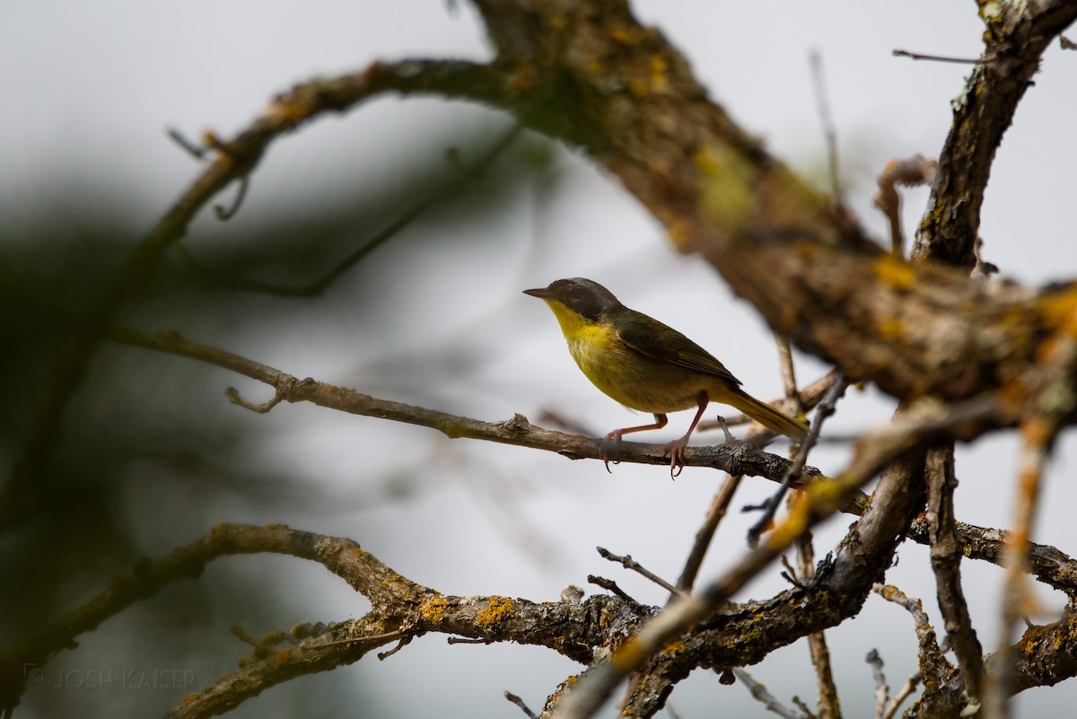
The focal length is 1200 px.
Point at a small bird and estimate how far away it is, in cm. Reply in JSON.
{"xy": [648, 363], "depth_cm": 43.5}
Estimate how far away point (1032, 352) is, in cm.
17.3
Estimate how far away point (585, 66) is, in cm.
18.6
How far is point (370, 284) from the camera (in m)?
0.161
